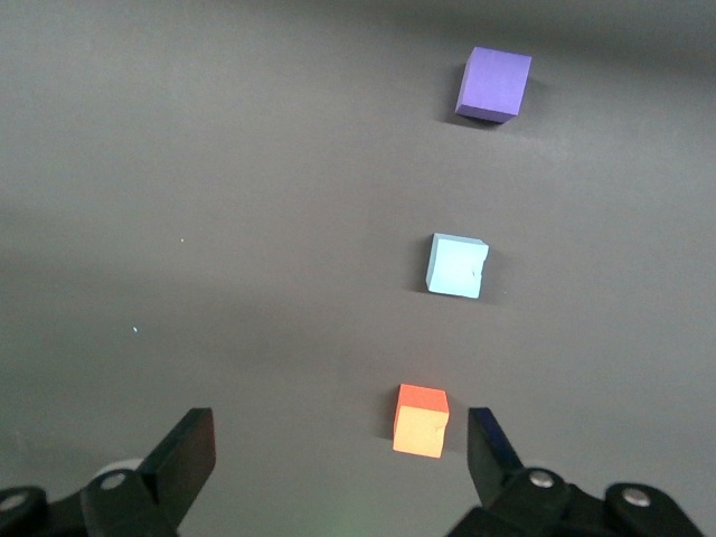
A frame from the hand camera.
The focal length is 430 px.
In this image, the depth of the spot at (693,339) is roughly 0.54 metres.
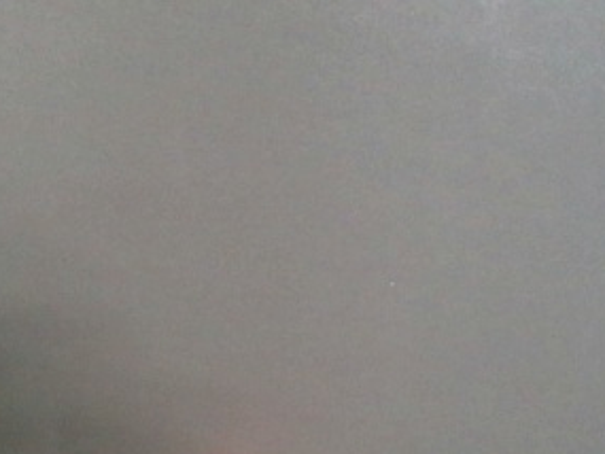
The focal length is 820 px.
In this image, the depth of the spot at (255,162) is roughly 0.50 metres.
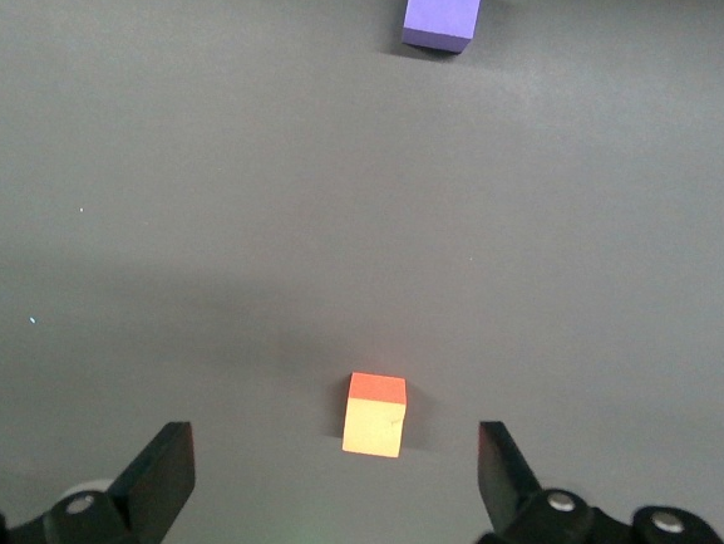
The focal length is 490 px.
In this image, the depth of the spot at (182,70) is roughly 0.49 metres.
